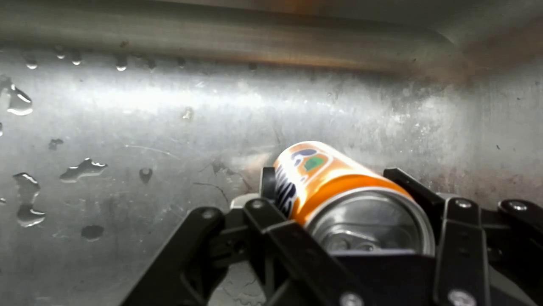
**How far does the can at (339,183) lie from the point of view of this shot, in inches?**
4.8 inches.

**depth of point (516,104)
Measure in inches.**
7.0 inches.

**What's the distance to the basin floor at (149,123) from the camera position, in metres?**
0.194 metres.

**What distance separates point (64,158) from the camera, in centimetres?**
18.6 centimetres.

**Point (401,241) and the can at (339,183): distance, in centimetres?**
3.3 centimetres.

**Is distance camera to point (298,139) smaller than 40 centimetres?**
Yes.

